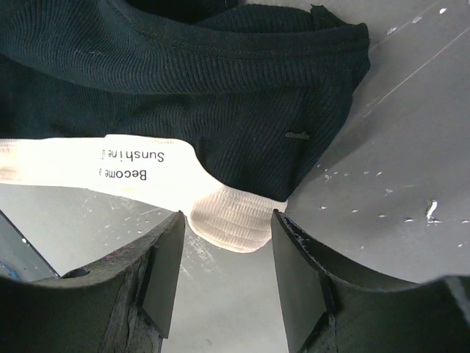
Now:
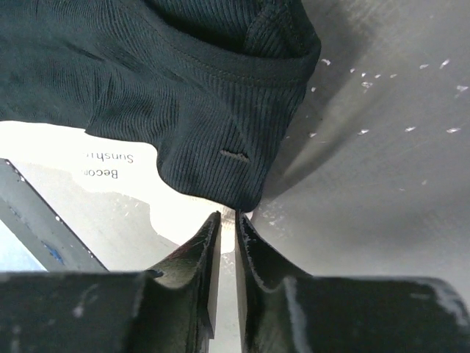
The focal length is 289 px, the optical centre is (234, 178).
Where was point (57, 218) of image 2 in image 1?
[24, 240]
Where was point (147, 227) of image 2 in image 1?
hidden
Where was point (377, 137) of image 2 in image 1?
[331, 213]
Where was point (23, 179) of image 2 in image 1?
out of view
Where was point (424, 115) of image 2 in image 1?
[364, 203]
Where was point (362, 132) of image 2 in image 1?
[321, 207]
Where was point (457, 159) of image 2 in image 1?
[383, 234]
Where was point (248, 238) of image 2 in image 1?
on the gripper
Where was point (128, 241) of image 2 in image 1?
hidden
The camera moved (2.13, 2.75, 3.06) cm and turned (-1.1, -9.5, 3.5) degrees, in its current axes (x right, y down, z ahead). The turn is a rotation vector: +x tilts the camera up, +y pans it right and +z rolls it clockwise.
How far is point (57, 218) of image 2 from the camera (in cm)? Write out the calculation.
In image 1: (24, 240)
Lens distortion: small
Corrected for the turn = (24, 240) rotated by (1.1, 9.5, -3.5) degrees = (94, 239)
Disparity in x = 94 - 57 = 37 px
Pixels from centre = 94 - 234 = -140 px
Depth = (focal length * move right - pixels from centre * move ahead) / disparity = (289 * 2.13 - (-140) * 3.06) / 37 = (615.57 - (-428.4)) / 37 = 1043.97 / 37 = 28.2 cm
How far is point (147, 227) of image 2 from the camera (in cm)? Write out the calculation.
In image 1: hidden, so can't triangulate
Depth ~ 21.9 cm
